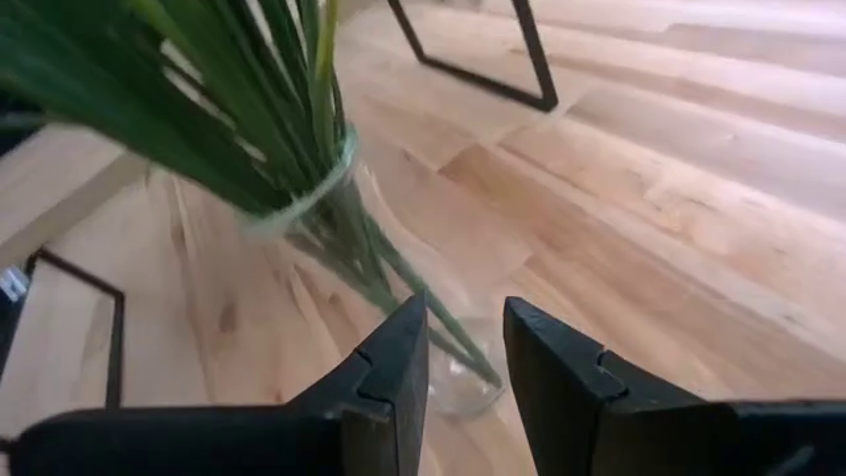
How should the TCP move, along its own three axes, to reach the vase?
Left by 38 mm, up by 16 mm, forward by 24 mm
